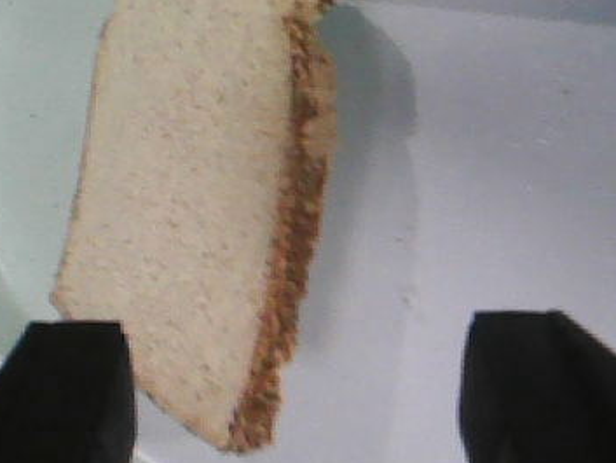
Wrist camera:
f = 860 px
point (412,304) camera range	234 millimeters.
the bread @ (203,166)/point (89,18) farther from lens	Point (89,18).
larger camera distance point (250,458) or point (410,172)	Point (250,458).
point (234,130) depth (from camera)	221 millimeters.
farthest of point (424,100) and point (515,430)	Point (424,100).
